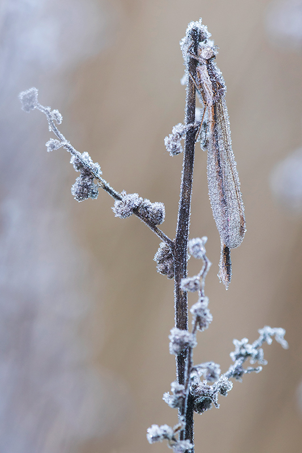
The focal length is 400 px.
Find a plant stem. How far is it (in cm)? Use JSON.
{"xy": [185, 226], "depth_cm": 5.4}
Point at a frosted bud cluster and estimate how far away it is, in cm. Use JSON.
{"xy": [141, 206], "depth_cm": 5.4}
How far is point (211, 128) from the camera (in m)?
0.060
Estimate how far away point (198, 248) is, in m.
0.045
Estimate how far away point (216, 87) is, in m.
0.060
